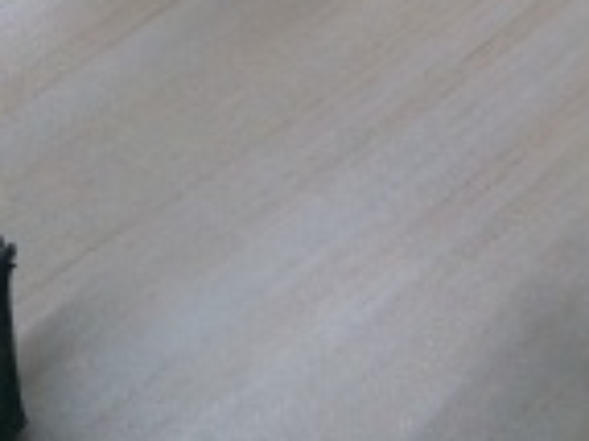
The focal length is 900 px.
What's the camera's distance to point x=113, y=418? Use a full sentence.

The depth of point x=113, y=418 is 105 mm.

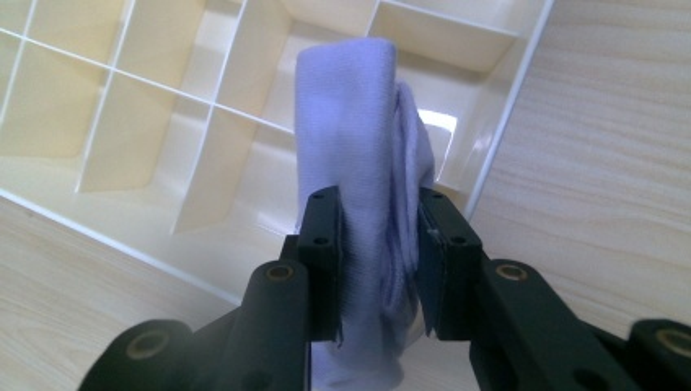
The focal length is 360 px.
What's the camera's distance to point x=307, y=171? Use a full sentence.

The depth of point x=307, y=171 is 106 mm.

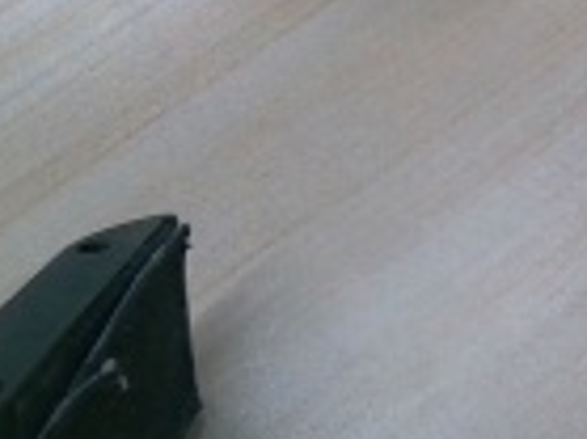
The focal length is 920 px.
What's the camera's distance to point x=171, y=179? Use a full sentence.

The depth of point x=171, y=179 is 123 mm.

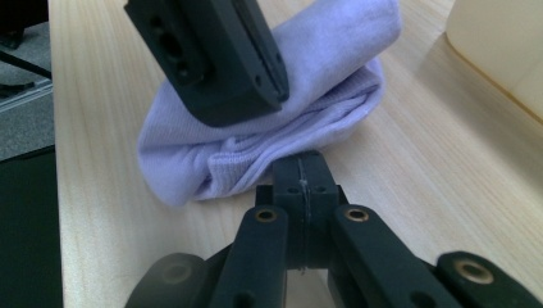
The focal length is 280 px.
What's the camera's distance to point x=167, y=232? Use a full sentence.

The depth of point x=167, y=232 is 110 mm.

